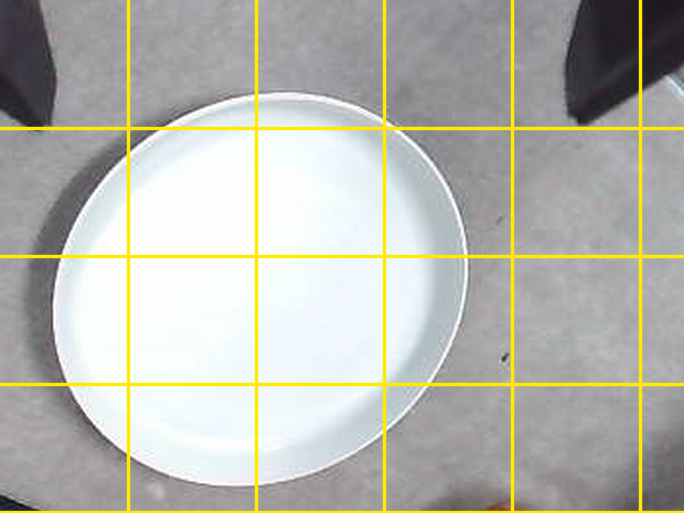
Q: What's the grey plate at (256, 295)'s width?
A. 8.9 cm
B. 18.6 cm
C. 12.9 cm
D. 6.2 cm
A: B.
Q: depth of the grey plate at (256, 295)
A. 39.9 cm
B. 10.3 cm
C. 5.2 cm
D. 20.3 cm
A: A.
